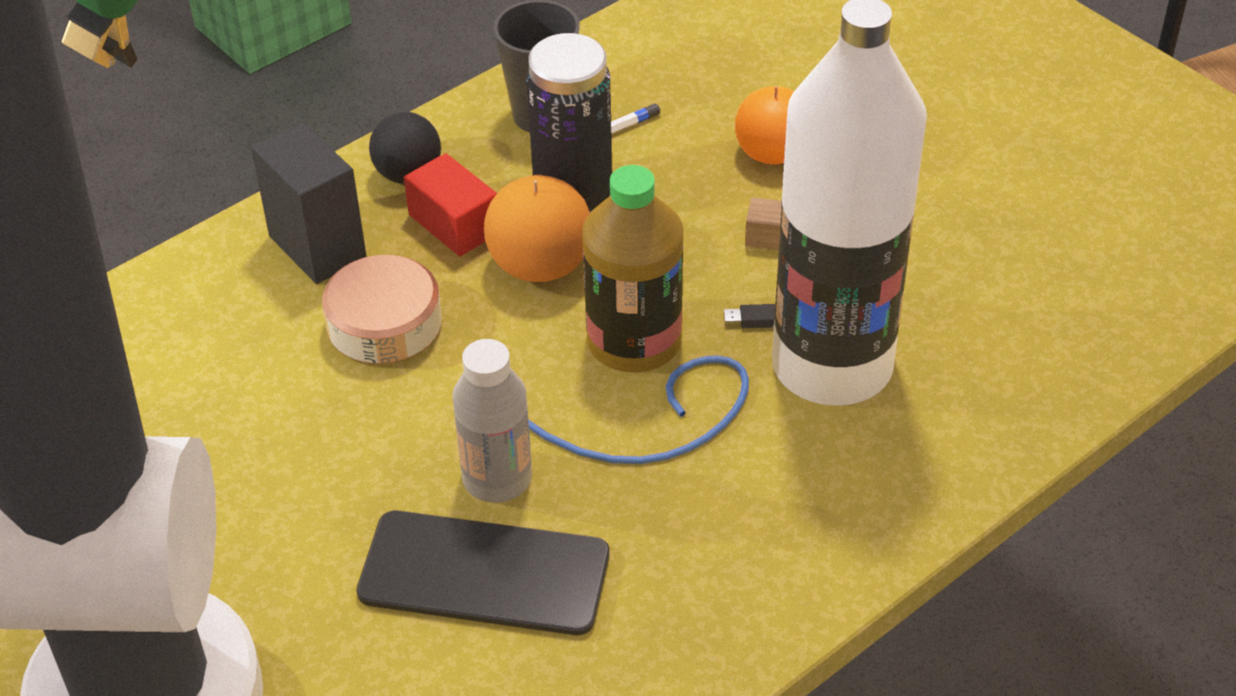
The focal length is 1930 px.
Going straight from the box at x=309, y=201 to the block at x=763, y=223 covers 0.3 metres.
Given the phone at x=485, y=572 and the block at x=763, y=223, the farther one from the lens is the block.
From the lens, the bottle at x=633, y=275 is about 1.3 metres away.
From where the picture was taken, the box at x=309, y=201 is about 1.4 metres away.
Straight-line distance, the bottle at x=633, y=275 to the spot at x=425, y=191: 0.2 metres.
The spot at x=520, y=259 is at a depth of 1.4 metres.
Going straight from the spot at x=843, y=299 to the phone at x=485, y=572 covers 0.3 metres.
Between the spot at x=342, y=134 and the spot at x=409, y=207, the nearer to the camera turns out to be the spot at x=409, y=207.
